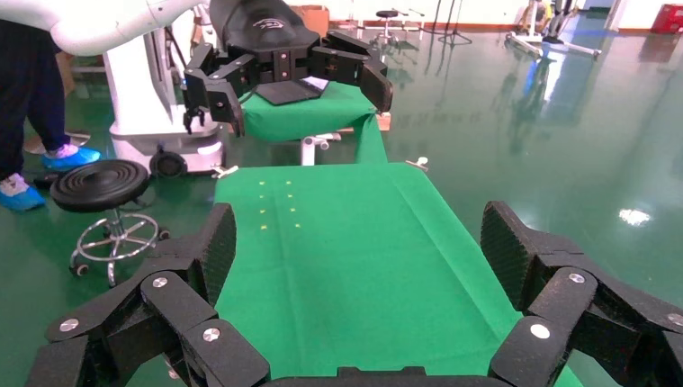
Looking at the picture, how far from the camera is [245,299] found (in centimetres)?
68.3

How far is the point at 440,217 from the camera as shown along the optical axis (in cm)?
88.1

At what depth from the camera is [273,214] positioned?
886 mm

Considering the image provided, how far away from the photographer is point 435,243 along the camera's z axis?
80.8cm

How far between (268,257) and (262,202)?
0.633ft

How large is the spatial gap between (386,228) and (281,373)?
383mm

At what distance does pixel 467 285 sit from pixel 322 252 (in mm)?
280

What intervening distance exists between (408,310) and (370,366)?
0.128 metres

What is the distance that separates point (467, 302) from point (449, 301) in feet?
0.101

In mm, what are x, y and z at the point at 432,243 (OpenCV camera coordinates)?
(186, 102, 808)

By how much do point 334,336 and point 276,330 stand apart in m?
0.093

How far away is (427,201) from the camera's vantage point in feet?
3.063

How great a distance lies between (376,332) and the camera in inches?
24.81

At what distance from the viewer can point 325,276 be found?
28.70 inches

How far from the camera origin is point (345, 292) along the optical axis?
0.699 m

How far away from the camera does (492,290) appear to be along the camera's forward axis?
0.706m

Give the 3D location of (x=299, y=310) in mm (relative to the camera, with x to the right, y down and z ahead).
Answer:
(-72, 198, 662)

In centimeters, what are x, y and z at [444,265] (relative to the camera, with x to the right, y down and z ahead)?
(19.7, 13.8, 75.9)
